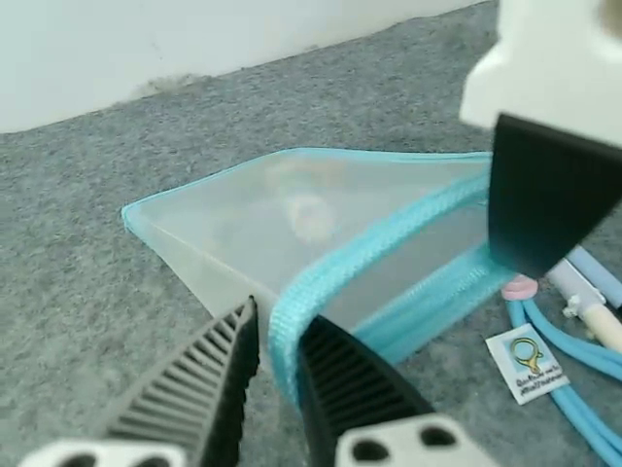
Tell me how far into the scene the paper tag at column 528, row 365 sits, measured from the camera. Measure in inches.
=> The depth is 7.3 in.
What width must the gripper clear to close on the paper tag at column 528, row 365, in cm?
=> Just about 2.3 cm.
